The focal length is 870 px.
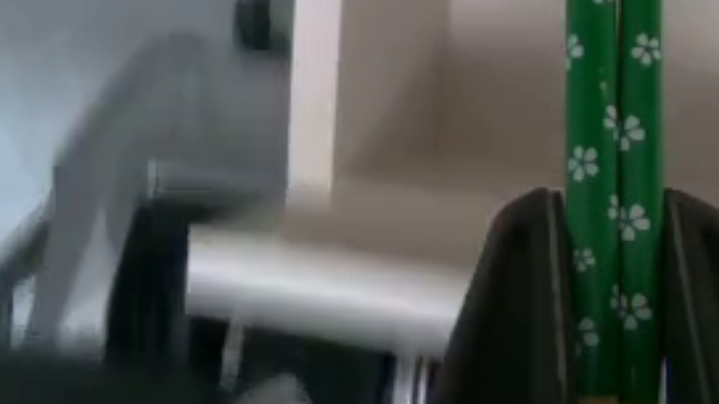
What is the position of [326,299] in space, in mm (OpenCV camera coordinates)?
(-10, 33, 300)

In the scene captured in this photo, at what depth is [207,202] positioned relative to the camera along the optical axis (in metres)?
0.689

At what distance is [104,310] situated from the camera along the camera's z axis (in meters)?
0.725

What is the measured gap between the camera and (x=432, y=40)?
0.425m

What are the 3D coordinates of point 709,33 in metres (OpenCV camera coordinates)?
(0.171, -0.084, 0.405)

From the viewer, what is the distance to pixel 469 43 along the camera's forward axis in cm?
44.6

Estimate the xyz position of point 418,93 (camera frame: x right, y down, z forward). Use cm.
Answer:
(3.0, -5.1, 42.0)

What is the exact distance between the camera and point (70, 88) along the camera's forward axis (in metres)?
1.013

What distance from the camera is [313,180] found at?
1.122 feet

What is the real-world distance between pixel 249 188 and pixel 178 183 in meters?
0.055

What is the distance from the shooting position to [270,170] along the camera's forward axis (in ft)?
2.201

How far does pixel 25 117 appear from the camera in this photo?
3.432 ft

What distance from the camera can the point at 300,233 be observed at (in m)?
0.317

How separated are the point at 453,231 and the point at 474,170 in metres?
0.122
